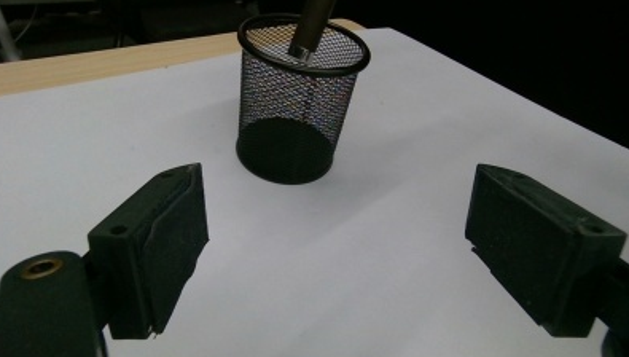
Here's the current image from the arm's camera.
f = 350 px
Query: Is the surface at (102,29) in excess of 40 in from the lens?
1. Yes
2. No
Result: 1. Yes
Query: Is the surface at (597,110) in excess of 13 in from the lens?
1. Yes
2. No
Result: 1. Yes
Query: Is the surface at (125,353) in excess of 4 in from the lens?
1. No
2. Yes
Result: 2. Yes
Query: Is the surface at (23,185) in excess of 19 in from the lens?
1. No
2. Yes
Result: 1. No
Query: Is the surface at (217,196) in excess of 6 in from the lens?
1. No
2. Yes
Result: 2. Yes
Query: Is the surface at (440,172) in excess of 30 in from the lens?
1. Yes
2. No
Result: 2. No
